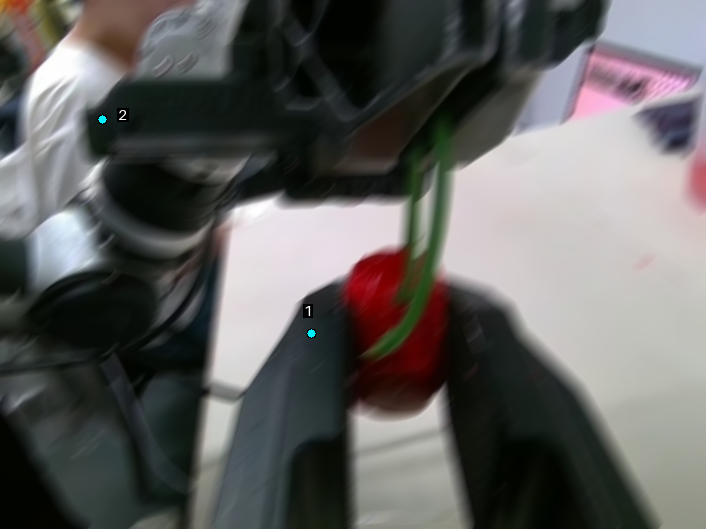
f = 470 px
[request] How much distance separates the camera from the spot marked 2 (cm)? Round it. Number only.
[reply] 11
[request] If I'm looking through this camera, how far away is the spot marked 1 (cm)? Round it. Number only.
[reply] 7
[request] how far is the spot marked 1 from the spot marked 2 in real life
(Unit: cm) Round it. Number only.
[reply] 8
